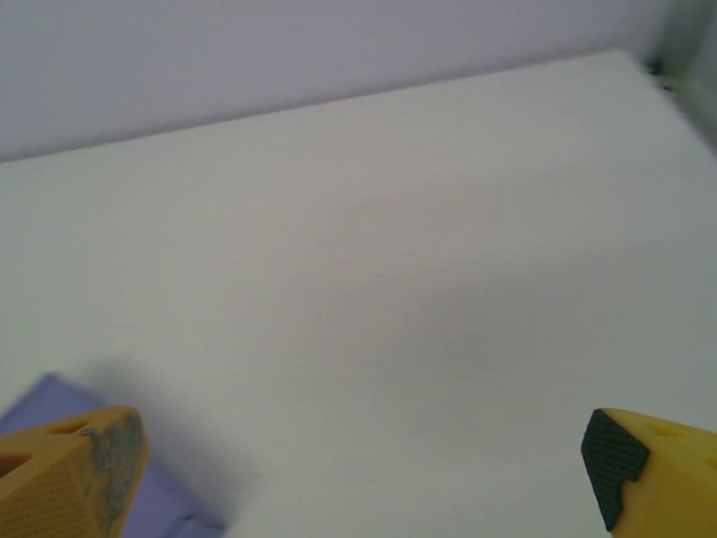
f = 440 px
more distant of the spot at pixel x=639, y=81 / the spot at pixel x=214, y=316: the spot at pixel x=639, y=81
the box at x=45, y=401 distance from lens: 27.9 cm
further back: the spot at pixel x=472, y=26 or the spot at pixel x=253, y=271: the spot at pixel x=472, y=26
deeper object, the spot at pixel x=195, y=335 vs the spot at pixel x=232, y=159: the spot at pixel x=232, y=159
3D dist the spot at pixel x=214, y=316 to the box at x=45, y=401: 11.8 cm
